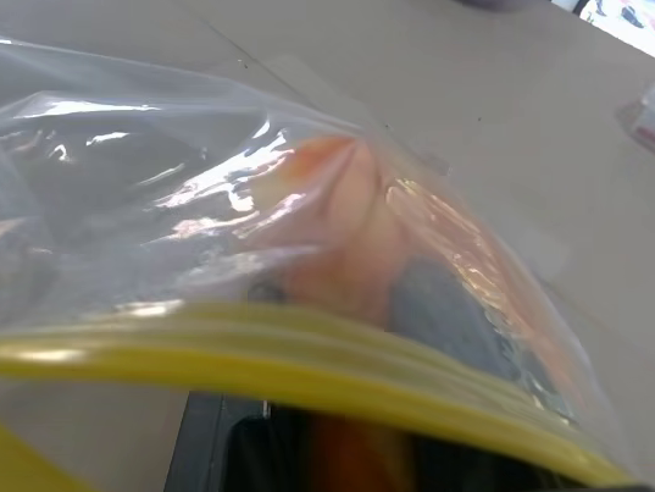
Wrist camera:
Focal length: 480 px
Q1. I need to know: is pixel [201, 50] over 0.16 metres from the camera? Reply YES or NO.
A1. YES.

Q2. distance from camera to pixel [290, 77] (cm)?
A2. 23.3 centimetres.

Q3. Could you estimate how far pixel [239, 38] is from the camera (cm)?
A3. 24.5 centimetres.

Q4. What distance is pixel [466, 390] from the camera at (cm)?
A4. 7.6 centimetres.

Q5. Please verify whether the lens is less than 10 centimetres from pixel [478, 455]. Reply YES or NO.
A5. YES.

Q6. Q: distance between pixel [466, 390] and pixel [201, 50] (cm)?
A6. 20.7 centimetres.

